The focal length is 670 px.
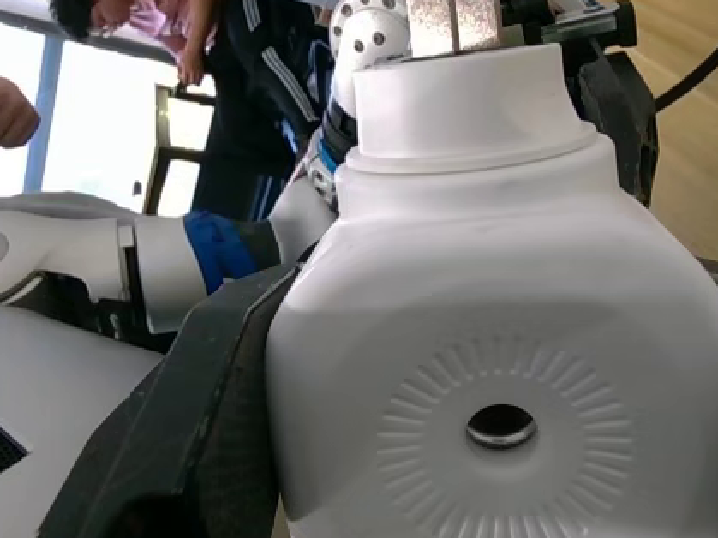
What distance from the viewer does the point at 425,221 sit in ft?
0.249

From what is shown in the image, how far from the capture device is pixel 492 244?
0.235 feet

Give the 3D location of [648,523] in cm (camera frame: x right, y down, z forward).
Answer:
(3.4, 3.0, 7.9)

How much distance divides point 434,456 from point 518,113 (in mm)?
42

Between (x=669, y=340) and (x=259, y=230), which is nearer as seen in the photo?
(x=669, y=340)

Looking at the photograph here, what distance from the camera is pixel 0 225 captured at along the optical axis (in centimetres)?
38.2

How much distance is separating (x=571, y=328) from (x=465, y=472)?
0.023 meters

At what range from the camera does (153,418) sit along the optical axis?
0.218ft

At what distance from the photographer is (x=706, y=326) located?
0.070m

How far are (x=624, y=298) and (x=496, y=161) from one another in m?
0.021

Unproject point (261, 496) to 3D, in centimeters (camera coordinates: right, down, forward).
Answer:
(-1.1, 2.6, 8.2)

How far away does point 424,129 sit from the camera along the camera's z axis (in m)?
0.076

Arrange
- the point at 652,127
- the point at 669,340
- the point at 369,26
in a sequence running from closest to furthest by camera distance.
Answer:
the point at 669,340, the point at 652,127, the point at 369,26

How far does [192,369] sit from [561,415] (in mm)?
41

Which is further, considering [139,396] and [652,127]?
[652,127]

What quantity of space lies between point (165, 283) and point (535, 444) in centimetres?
31.6

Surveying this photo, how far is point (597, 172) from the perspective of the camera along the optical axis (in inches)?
2.96

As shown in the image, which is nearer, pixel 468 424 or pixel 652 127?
pixel 468 424

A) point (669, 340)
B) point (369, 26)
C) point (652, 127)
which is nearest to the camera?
point (669, 340)

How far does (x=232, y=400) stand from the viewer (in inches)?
2.81

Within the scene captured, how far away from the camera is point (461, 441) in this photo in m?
0.080

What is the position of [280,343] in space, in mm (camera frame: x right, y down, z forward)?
(-9, 8, 80)
